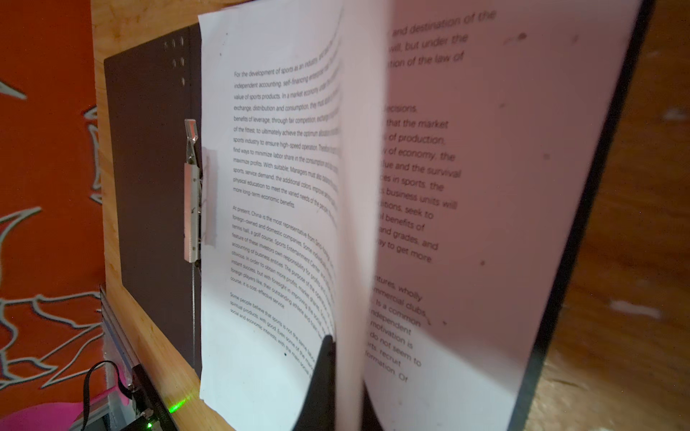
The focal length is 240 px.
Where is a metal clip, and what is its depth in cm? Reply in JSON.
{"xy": [192, 181], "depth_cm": 18.1}
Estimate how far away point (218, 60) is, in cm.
17.4
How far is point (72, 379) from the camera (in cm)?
52.0
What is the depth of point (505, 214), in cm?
8.6
